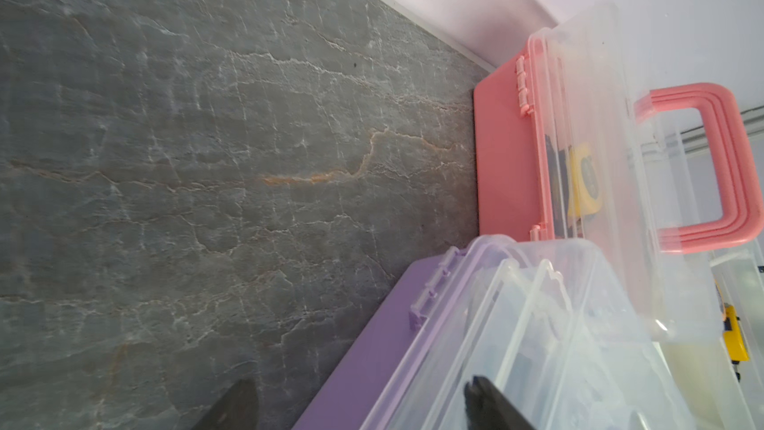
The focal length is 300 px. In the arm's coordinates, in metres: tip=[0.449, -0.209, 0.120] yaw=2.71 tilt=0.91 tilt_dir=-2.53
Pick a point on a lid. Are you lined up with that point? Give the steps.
Lid: at (617, 190)
Going straight down, the gripper lands at: (264, 360)
Offset right in the image ≈ 0.224 m
Offset up in the image ≈ 0.110 m
Image right, in the arm's axes = (cos(yaw), sin(yaw)) = (cos(2.71), sin(2.71)) = (-0.908, 0.418)
Image up, in the arm's axes = (-sin(yaw), cos(yaw)) = (-0.418, -0.908)
Move = offset right * image right + offset up * image up = 0.224 * (-0.908, 0.418) + 0.110 * (-0.418, -0.908) = (-0.249, -0.006) m
New position = tip + move = (0.449, -0.209) + (-0.249, -0.006) = (0.200, -0.215) m
Length of the move = sqrt((-0.249)^2 + (-0.006)^2) = 0.249 m
Lined up (within 0.02 m)? 0.249 >= 0.02, so no
